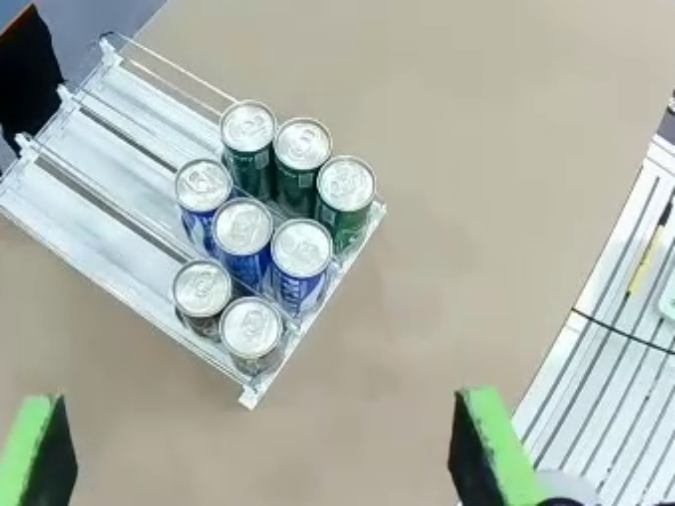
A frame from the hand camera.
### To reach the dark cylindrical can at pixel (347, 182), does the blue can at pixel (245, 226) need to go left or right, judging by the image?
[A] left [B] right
[B] right

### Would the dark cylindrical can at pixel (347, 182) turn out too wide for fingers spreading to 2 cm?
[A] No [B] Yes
[B] Yes

